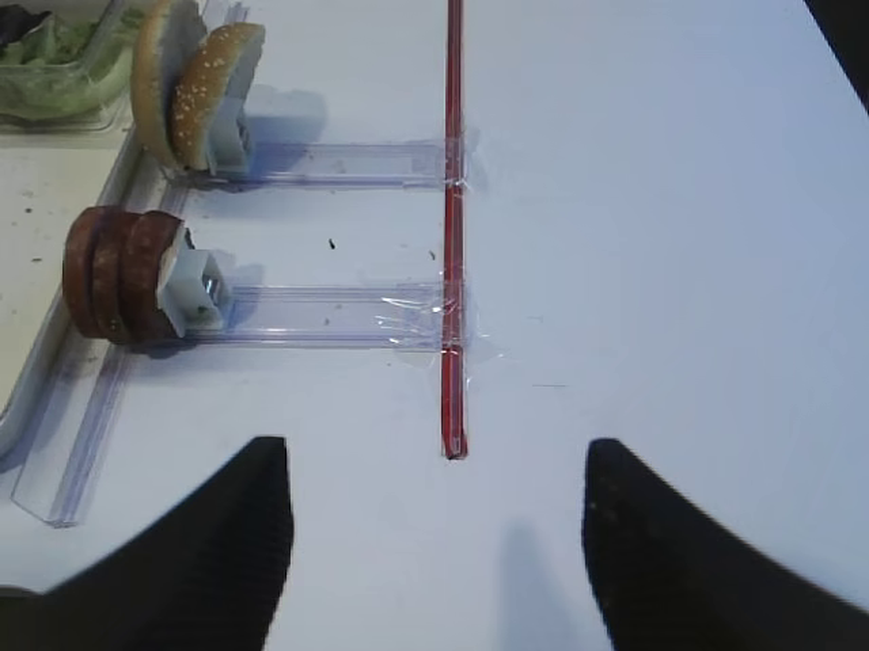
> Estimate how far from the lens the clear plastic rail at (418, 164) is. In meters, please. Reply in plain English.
Somewhere near 0.414 m.
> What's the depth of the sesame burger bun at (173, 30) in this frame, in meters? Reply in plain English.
Maybe 0.347 m.
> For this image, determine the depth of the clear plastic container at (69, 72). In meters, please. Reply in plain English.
0.406 m, roughly.
